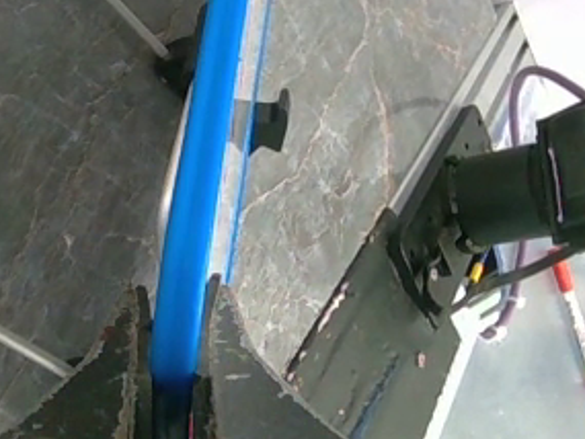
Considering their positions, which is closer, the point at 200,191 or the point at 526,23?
the point at 200,191

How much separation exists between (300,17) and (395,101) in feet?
0.37

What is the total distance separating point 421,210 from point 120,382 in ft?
1.43

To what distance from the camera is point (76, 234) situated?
29.5 cm

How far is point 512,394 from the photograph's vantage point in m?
0.62

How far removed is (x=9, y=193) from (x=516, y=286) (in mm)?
461

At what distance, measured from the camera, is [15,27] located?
0.938 feet

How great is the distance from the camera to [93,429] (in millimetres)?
83

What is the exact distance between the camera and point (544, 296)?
716 mm

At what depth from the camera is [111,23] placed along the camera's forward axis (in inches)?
12.98

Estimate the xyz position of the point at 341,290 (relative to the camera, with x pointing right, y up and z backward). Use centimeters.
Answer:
(2.6, -3.8, -44.8)

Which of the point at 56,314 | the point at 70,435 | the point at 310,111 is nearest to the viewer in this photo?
the point at 70,435

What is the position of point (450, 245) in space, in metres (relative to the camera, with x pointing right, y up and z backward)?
(0.101, -0.017, -0.545)

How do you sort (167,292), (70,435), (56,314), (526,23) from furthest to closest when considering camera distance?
(526,23) > (56,314) > (167,292) > (70,435)

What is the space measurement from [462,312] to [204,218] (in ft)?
1.57

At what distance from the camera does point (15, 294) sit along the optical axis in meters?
0.27

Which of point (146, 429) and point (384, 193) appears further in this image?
point (384, 193)

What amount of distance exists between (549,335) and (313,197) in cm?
35.3

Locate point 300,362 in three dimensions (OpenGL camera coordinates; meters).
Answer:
(0.003, -0.070, -0.404)

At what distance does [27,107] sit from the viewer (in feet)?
0.93

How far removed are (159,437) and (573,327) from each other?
2.346 feet

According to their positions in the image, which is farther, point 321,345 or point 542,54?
point 542,54

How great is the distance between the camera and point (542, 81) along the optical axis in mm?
833
